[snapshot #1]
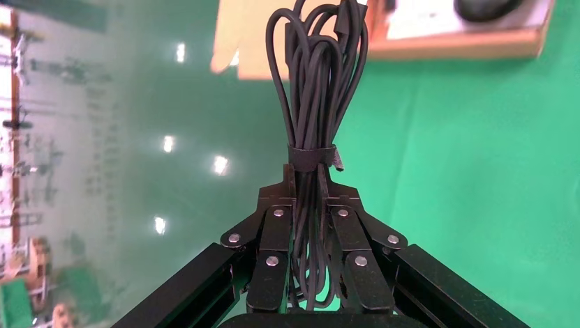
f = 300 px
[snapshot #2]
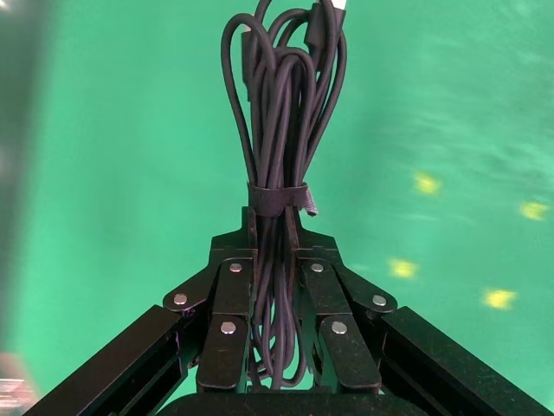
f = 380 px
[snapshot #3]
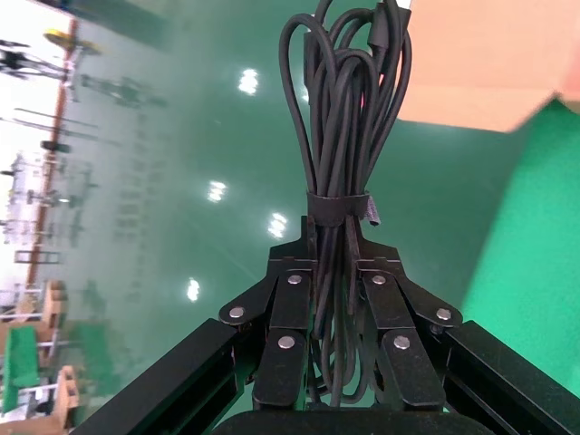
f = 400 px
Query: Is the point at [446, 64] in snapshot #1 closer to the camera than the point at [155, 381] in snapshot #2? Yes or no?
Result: no
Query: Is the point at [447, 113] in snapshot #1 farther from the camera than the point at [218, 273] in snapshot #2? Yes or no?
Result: yes
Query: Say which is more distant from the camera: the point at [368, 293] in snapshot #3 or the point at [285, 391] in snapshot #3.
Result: point at [368, 293] in snapshot #3
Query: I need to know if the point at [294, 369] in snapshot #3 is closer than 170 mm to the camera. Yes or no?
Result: yes
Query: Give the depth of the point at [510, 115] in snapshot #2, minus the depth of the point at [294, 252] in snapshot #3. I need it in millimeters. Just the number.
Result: 105
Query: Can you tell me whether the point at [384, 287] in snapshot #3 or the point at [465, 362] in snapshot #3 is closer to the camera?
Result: point at [465, 362] in snapshot #3
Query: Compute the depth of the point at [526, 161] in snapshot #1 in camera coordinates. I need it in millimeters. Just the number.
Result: 271
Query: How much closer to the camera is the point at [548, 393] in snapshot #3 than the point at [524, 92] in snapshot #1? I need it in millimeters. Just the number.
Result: 191
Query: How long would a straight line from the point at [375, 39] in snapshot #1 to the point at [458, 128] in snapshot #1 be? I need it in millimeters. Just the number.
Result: 133
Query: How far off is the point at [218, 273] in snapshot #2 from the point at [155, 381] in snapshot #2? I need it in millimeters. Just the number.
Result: 39
